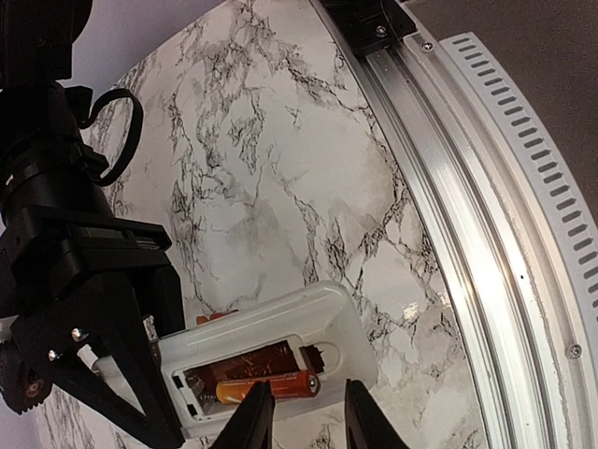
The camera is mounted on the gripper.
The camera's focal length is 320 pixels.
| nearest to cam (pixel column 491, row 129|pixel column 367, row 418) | pixel column 367, row 418 |
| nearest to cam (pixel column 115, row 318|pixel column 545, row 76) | pixel column 115, row 318 |
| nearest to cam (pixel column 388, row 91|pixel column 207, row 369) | pixel column 207, row 369 |
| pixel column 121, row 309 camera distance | 9.9cm |
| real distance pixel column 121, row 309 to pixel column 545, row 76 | 33.2cm |
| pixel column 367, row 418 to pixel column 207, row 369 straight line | 7.5cm |
